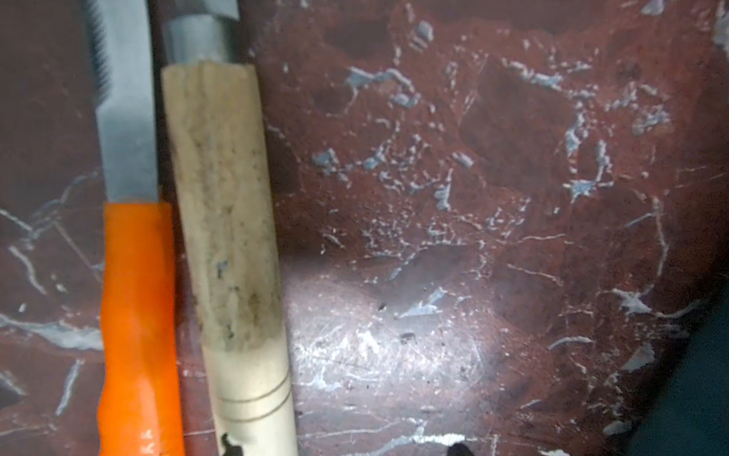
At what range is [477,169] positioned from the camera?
4.52 inches

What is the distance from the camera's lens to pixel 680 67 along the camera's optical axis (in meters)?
0.12

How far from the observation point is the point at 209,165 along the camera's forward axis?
0.08 metres

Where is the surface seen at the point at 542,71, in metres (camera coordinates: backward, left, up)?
(-0.111, -0.050, 0.041)

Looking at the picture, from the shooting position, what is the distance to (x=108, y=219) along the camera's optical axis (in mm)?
93

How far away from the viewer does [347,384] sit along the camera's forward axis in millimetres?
128

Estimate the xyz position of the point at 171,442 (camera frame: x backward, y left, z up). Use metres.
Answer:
(-0.108, 0.059, -0.062)

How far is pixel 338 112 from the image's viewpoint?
10.3 cm

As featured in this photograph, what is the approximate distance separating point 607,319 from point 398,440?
8.8 cm

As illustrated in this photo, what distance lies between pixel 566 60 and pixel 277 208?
0.297ft

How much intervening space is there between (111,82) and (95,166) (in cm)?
2.3

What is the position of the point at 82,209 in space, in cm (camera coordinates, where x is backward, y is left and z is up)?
(-9.8, 7.7, 0.4)

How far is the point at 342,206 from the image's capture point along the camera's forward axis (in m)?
0.11

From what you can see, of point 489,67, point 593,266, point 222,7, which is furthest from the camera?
point 593,266

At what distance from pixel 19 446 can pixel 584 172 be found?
0.658 feet

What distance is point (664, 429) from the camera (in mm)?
136

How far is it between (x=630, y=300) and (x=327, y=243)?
0.11m

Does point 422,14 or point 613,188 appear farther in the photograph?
point 613,188

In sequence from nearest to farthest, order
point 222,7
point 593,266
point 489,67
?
point 222,7 < point 489,67 < point 593,266

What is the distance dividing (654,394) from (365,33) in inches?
6.73

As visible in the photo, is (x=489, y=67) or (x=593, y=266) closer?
(x=489, y=67)

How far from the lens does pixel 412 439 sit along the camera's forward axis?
0.459 feet

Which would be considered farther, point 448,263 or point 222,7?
point 448,263
